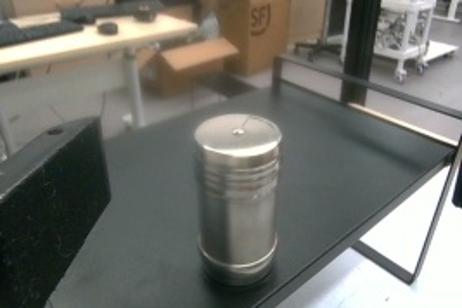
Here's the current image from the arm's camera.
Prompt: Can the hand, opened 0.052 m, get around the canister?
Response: Yes

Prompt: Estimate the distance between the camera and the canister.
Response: 0.165 m

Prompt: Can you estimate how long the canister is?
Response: 0.087 m

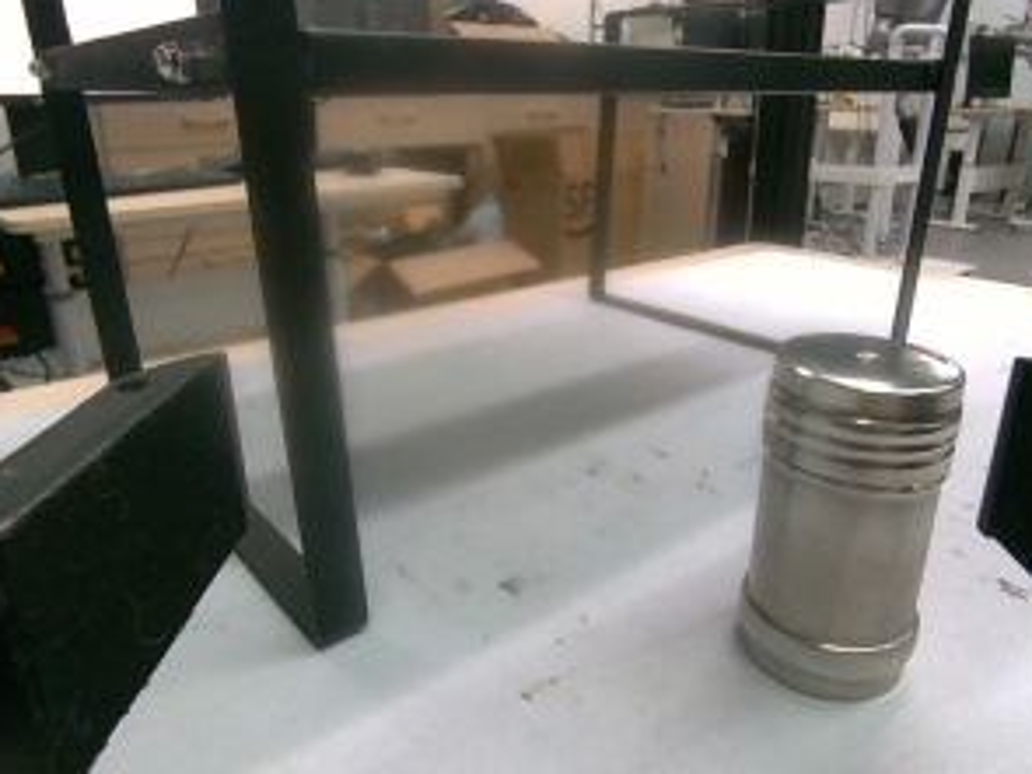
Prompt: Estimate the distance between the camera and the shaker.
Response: 0.163 m

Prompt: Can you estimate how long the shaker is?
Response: 0.086 m

